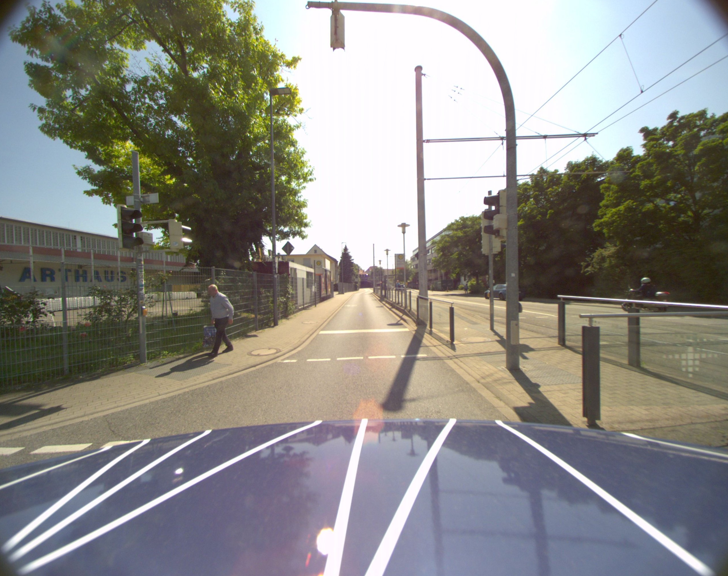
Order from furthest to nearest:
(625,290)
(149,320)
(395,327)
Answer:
(625,290), (395,327), (149,320)

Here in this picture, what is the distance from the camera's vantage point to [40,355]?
19.9 feet

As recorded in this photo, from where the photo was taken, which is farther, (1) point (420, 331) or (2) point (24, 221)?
(2) point (24, 221)

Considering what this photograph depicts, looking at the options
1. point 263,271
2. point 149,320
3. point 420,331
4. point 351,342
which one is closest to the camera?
point 149,320

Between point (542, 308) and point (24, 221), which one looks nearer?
point (542, 308)

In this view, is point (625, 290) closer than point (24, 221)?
Yes

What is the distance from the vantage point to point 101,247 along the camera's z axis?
3159 centimetres

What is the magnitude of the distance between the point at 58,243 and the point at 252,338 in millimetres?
34465

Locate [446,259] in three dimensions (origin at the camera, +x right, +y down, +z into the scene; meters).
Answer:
(12.77, -4.47, 40.69)

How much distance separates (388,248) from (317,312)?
31.6 feet

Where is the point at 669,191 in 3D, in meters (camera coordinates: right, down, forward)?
(18.44, -5.82, 15.72)

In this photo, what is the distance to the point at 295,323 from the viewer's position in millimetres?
11753

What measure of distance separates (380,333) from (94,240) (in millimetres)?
39791

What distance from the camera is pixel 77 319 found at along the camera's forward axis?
5.32m

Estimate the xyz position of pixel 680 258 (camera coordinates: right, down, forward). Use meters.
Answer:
(15.93, -1.46, 13.10)

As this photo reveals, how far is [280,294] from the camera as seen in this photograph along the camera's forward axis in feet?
39.9

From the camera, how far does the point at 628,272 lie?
16088mm

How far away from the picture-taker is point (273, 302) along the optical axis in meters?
10.2

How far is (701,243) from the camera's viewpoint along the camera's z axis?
12.5 metres

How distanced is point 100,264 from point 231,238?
1063 inches

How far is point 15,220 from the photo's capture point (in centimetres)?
2340

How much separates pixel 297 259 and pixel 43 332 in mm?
43974

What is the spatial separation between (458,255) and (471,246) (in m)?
3.92
